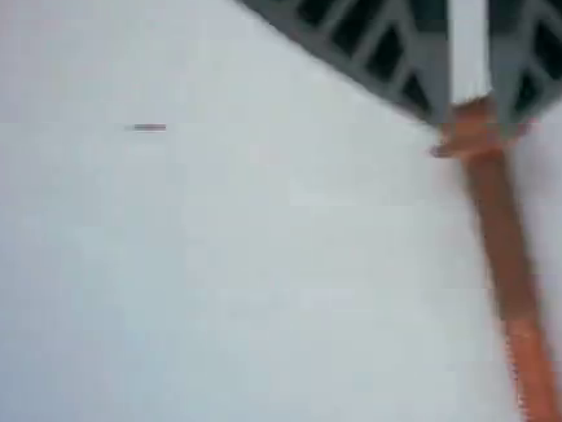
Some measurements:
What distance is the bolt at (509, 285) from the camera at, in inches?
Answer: ~10.1 inches.
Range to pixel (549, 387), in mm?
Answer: ~261 millimeters.
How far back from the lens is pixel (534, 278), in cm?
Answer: ~26.9 centimeters.
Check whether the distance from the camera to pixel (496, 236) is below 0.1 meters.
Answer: No.
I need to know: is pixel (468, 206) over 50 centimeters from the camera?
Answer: No.
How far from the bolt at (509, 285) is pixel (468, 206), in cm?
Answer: ~4.1 centimeters.
